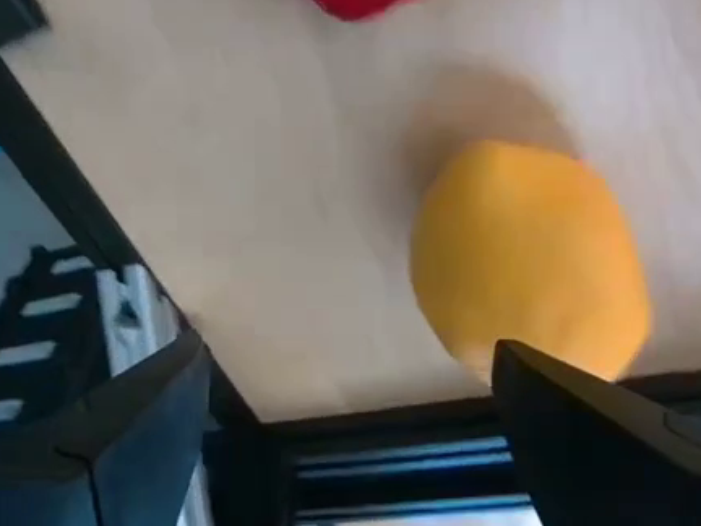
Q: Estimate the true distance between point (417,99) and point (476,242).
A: Point (417,99) and point (476,242) sit about 4 cm from each other.
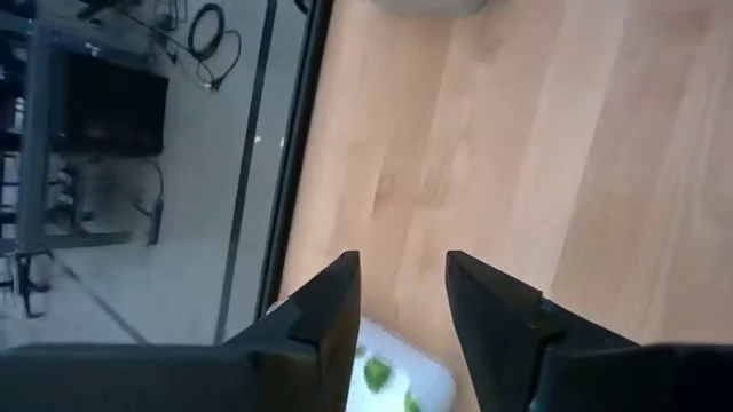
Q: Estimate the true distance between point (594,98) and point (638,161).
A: Point (594,98) and point (638,161) sit about 6 cm from each other.
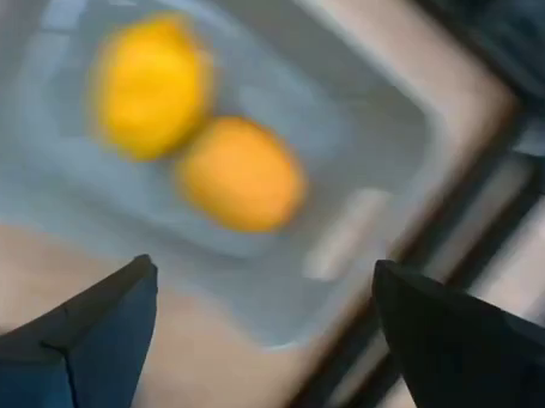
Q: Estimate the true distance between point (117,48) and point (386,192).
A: Point (117,48) and point (386,192) sit about 19 cm from each other.
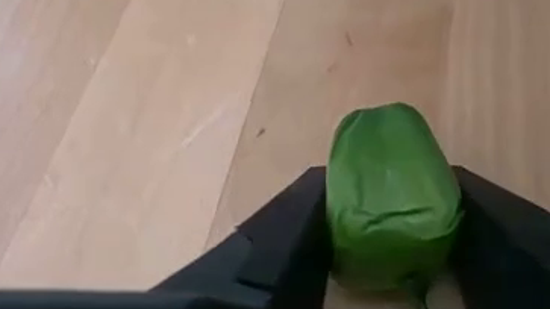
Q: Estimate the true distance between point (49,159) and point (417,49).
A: Point (49,159) and point (417,49) sit about 10 cm from each other.
